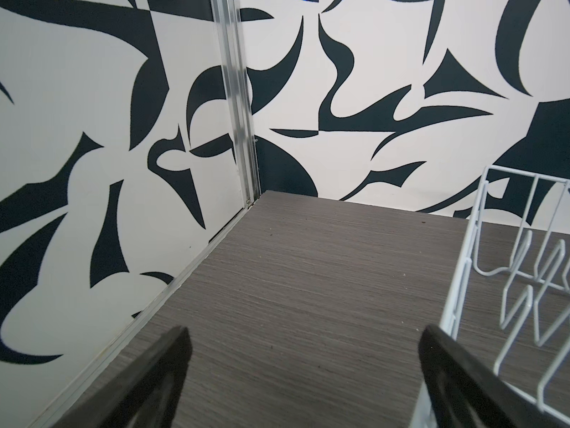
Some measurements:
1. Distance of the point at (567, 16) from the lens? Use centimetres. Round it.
28
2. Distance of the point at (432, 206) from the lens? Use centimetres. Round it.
45
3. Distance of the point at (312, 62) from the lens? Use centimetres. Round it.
41
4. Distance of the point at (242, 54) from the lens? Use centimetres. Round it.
44
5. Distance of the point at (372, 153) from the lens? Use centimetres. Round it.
45
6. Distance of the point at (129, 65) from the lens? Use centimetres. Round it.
29
